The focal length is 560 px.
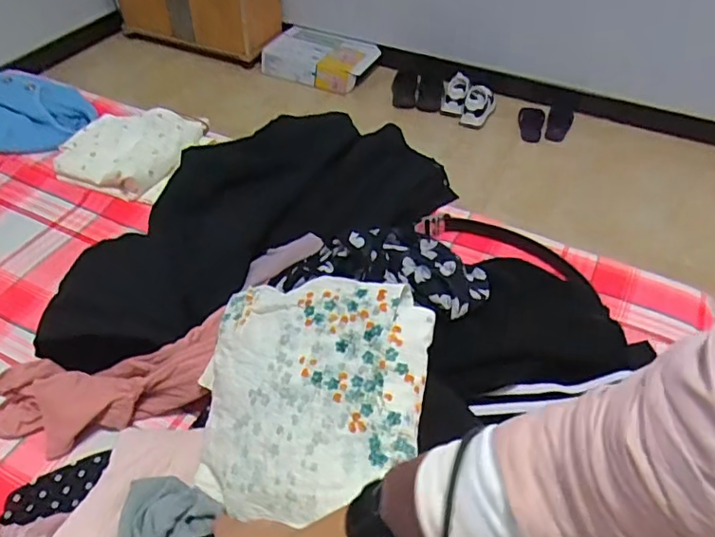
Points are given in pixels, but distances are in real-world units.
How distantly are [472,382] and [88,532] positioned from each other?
16.67 inches

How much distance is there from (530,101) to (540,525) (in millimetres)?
1945

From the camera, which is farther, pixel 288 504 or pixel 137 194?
pixel 137 194

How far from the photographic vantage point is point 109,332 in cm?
78.2

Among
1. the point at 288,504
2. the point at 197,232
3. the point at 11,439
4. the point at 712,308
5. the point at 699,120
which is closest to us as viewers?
the point at 288,504

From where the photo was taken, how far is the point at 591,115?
199.2 cm

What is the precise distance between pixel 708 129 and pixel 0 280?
2052 millimetres

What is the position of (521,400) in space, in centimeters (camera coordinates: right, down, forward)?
(17.2, 13.9, 59.3)

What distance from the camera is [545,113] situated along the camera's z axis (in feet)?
6.59

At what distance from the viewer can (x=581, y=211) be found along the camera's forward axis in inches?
76.50

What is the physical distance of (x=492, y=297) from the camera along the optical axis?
2.238 feet

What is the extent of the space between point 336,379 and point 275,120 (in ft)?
2.25

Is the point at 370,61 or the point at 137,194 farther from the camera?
the point at 370,61

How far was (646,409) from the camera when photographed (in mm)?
260

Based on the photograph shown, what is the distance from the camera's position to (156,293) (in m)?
0.84

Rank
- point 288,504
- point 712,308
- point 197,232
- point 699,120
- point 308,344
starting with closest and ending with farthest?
point 288,504, point 308,344, point 197,232, point 712,308, point 699,120

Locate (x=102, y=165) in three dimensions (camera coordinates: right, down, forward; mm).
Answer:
(-501, -203, 1108)

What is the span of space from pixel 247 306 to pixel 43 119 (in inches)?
34.42

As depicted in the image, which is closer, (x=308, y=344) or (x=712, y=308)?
(x=308, y=344)

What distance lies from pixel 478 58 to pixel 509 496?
1.76 meters

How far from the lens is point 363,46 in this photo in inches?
74.54

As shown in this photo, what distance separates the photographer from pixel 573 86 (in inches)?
77.44

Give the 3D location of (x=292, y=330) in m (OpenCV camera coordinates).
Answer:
(-0.067, 0.064, 0.583)
